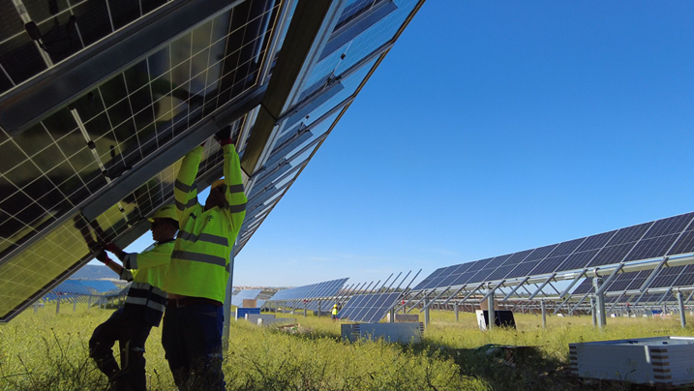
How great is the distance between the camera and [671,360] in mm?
6292

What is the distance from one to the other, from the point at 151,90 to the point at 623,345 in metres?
7.32

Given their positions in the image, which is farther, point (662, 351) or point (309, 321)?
point (309, 321)

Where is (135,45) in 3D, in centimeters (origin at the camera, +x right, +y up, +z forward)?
(-132, 94, 280)

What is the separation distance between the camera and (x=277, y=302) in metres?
63.5

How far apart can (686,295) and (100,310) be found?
101 feet

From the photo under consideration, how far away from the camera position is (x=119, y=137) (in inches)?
160

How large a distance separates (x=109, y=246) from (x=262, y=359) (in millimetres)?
2662

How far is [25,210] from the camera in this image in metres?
3.82

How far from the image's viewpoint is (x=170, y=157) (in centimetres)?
466

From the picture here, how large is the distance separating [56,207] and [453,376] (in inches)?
199

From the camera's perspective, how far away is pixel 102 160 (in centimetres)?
412

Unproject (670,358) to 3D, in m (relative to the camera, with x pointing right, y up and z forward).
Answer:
(4.68, -2.36, 6.28)

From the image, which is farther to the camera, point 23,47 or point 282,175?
point 282,175

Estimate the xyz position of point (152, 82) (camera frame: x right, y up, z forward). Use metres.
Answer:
(-1.62, 0.94, 3.72)

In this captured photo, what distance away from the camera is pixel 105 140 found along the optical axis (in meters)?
3.93

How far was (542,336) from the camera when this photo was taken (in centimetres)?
1188

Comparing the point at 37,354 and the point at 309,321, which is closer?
the point at 37,354

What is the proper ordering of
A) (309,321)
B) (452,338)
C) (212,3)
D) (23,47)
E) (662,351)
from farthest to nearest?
(309,321) > (452,338) > (662,351) > (212,3) > (23,47)

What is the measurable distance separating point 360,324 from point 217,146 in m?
7.73

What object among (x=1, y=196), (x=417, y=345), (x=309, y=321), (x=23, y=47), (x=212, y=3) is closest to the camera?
(x=23, y=47)

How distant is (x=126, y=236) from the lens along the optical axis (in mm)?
6755

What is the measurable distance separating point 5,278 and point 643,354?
8.29 metres
